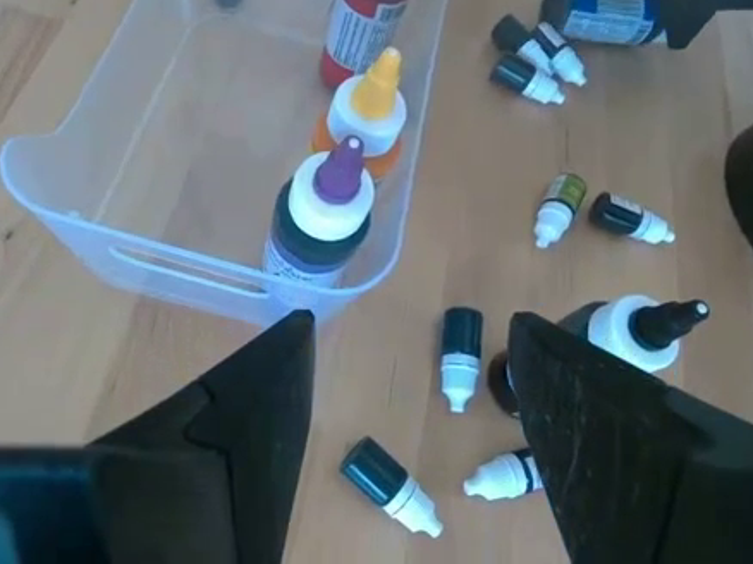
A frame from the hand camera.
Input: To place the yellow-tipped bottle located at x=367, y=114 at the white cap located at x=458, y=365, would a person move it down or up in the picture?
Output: down
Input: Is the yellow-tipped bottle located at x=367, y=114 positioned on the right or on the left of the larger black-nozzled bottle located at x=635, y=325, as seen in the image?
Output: left
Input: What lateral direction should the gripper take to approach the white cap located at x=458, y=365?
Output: right
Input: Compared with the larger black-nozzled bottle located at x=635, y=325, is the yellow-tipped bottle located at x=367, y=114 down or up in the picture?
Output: up
